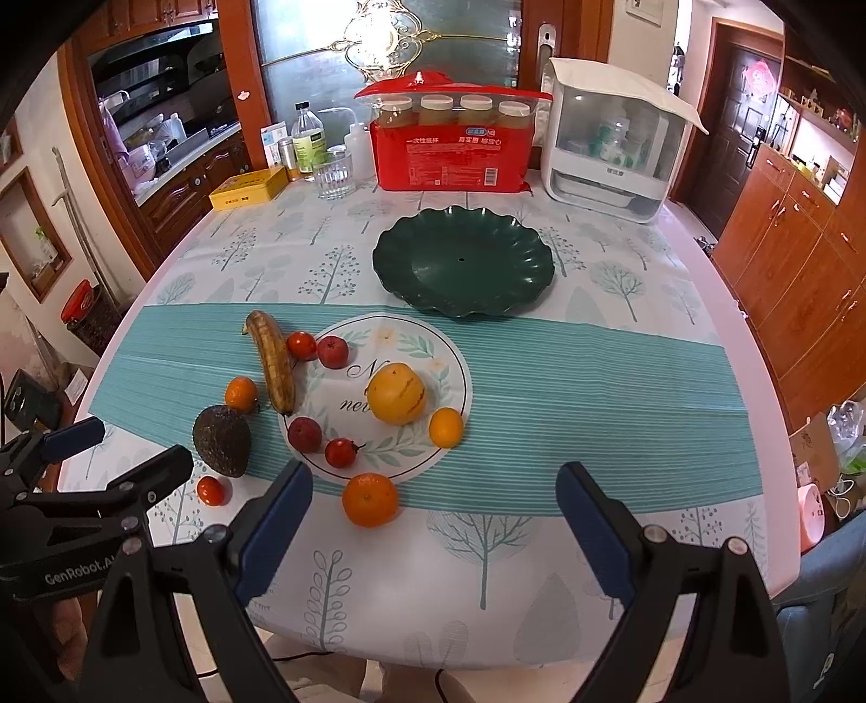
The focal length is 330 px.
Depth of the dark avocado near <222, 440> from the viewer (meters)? 0.248
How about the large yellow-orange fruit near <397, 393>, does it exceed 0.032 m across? Yes
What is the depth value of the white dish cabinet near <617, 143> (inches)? 16.5
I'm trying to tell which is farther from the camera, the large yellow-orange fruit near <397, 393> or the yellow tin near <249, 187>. yellow tin
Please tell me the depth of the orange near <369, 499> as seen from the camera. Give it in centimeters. 24.0
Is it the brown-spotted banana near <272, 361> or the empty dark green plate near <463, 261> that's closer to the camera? brown-spotted banana
